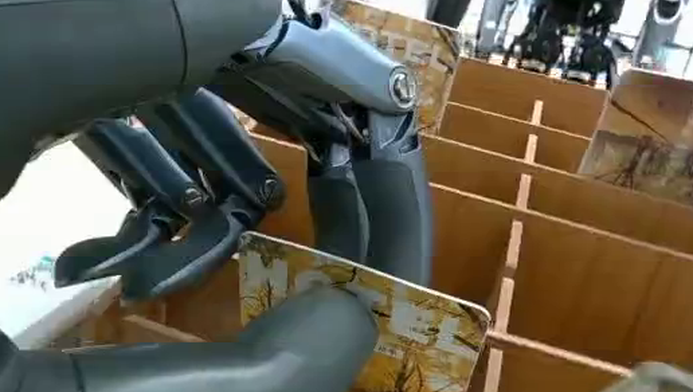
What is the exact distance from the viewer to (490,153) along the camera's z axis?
199 mm

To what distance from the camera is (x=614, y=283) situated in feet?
0.584

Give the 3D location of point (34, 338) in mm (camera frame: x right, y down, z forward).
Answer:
(-103, 47, 191)

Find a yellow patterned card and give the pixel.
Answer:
(403, 336)

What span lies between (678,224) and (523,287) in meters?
0.055

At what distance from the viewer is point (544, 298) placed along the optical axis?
18.6cm

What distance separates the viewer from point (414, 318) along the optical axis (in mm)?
114

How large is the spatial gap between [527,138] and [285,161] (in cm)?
9.0

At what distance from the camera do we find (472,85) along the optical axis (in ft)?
0.797

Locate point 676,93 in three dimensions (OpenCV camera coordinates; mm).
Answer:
(98, -31, 172)

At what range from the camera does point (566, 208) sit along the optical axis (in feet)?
0.638

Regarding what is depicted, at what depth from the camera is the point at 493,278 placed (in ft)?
0.611

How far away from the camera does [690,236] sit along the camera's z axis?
0.610 feet
